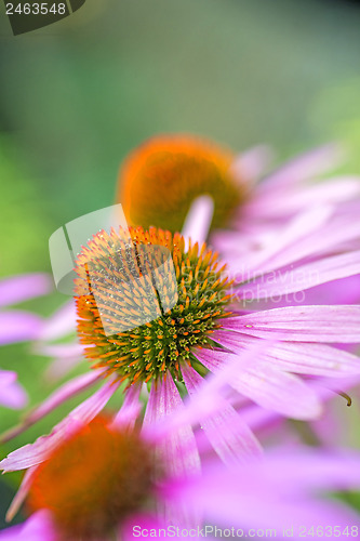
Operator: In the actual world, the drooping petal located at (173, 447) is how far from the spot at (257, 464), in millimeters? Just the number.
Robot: 20
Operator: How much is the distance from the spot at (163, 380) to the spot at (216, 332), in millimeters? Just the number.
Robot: 18
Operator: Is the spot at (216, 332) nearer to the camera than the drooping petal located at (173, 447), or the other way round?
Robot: drooping petal located at (173, 447)
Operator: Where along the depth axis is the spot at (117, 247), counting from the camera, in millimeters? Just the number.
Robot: 200
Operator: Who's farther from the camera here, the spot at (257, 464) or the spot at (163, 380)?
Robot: spot at (163, 380)
